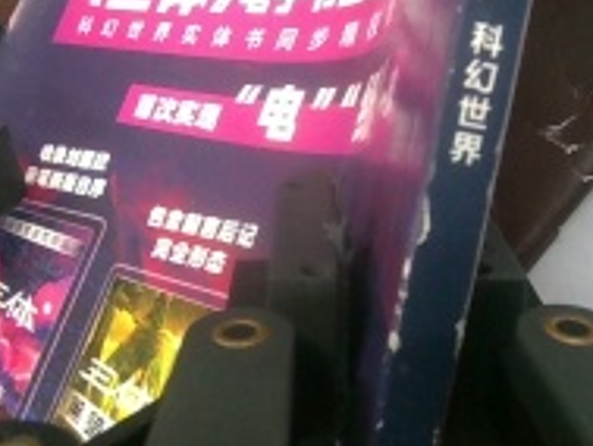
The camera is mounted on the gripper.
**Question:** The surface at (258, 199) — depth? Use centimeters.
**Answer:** 14.6

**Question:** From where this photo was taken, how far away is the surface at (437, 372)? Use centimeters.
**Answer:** 6.7

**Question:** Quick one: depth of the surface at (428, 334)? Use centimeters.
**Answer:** 6.7

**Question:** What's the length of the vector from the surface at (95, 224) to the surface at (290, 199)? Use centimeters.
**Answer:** 9.4

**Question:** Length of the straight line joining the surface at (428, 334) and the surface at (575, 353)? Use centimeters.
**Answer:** 1.5

